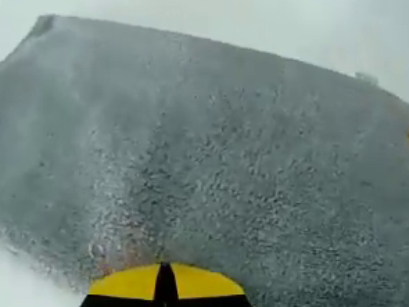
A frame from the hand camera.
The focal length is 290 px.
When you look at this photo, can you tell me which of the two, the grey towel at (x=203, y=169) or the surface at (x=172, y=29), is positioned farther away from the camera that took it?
the surface at (x=172, y=29)
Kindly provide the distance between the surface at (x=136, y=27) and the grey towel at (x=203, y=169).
13.9 centimetres
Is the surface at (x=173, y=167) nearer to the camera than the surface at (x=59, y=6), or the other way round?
the surface at (x=173, y=167)
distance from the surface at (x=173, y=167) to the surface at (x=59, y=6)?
22.8 centimetres
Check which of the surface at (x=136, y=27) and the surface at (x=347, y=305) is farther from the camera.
the surface at (x=136, y=27)
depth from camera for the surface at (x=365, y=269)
12.2 centimetres
